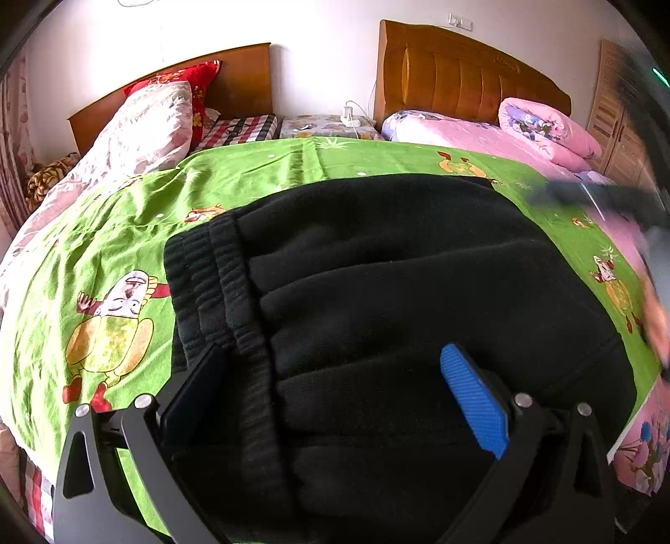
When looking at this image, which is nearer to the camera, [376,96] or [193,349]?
[193,349]

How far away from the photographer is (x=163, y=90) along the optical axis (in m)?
0.768

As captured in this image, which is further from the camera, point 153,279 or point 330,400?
point 153,279

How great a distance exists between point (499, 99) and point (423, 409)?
193.1cm

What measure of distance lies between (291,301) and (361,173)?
0.281 m

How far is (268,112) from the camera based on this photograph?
50.03 inches

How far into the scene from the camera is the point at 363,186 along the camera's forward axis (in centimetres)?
17.4

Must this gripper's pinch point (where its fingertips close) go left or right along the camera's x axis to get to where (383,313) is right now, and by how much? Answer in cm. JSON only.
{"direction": "right", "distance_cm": 2.3}

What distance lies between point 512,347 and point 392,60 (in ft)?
5.192

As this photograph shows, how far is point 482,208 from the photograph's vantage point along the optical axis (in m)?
0.190

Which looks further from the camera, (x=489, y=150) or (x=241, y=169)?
(x=489, y=150)

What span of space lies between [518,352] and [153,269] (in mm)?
294

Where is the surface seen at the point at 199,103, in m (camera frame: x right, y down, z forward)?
(-0.666, -0.857, 0.938)

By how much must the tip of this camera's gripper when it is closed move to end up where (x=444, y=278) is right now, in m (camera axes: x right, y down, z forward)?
(0.061, -0.034, 0.002)

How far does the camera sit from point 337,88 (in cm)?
124.4

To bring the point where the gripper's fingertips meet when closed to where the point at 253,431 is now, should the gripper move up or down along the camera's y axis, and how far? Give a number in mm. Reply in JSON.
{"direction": "down", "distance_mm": 26}

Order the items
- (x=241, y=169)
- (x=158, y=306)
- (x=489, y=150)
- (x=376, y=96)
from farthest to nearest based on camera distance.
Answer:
(x=376, y=96), (x=489, y=150), (x=241, y=169), (x=158, y=306)

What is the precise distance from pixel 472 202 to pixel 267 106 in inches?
58.68

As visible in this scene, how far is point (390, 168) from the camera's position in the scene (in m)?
0.364

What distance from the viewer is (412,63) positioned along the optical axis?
1032 millimetres

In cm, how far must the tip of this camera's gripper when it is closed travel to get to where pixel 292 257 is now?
5.0

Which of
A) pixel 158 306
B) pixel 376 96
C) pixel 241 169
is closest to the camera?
pixel 158 306

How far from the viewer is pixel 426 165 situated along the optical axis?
385 mm

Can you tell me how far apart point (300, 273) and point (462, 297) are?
0.086 meters

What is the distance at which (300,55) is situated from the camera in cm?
106.3

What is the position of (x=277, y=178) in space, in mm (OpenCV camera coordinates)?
(-76, -134, 327)

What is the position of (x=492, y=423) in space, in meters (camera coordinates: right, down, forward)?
(0.048, 0.045, 0.059)
